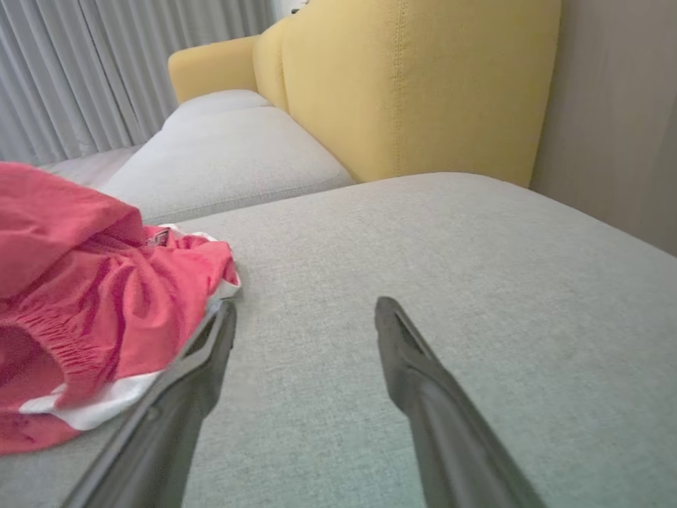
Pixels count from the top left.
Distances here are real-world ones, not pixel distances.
Distance, point (112,114) to point (549,207)? Answer in a sentence.
Answer: I get 149.8 inches.
What's the depth of point (156,82) in this frame? Tell me briefly.
Answer: Close to 123.6 inches.
Does the camera see point (425,36) at a greater distance than point (546,401)? (yes/no)
Answer: Yes
What distance separates point (527,300) from the camera? Tell me briefly.
Answer: Somewhere near 9.7 inches.
